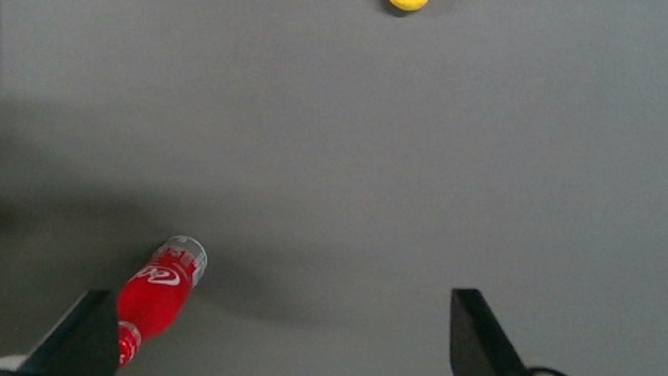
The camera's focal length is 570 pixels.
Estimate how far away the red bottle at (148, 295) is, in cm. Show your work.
Actual size ≈ 5.2 cm
Edge pixels: (131, 279), (175, 319)
Size in the image = √((175 - 131)² + (319 - 279)²) = 59 px
Distance from the camera = focal length × actual size / size in the image = 570 × 5.2 / 59 = 50.2 cm
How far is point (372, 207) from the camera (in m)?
0.591
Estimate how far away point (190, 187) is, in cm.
59.3
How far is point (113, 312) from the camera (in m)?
0.139
